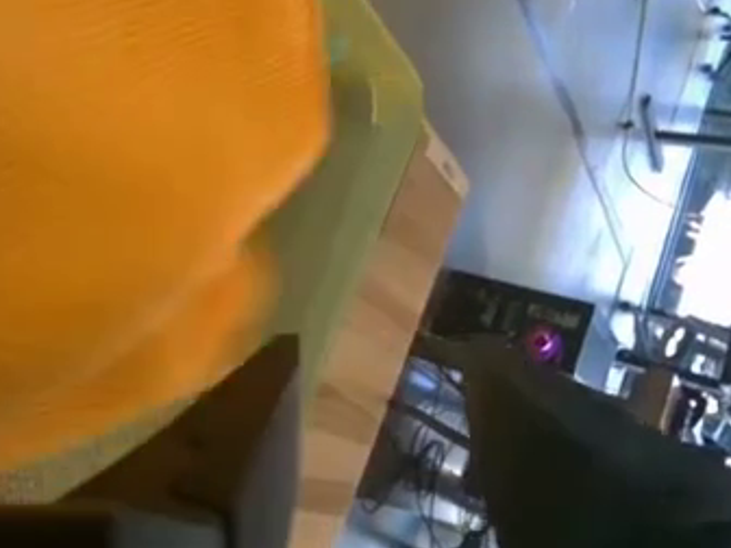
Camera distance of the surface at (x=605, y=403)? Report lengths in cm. 8.2 cm
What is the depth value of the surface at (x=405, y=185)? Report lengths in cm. 41.3 cm
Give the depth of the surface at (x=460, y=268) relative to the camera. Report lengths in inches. 93.6 in
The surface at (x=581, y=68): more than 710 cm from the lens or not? nope
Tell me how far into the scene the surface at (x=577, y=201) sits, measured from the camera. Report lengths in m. 3.177 m
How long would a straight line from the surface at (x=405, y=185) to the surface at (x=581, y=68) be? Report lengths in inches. 107.6 in
